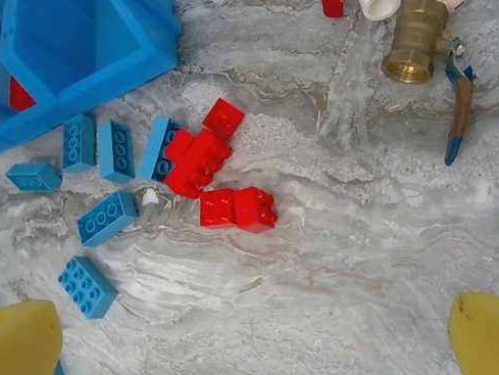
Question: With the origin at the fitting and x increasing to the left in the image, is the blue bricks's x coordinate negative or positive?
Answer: positive

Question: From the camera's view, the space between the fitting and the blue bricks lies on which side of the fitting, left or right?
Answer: left

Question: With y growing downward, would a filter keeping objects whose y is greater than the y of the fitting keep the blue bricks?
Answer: yes

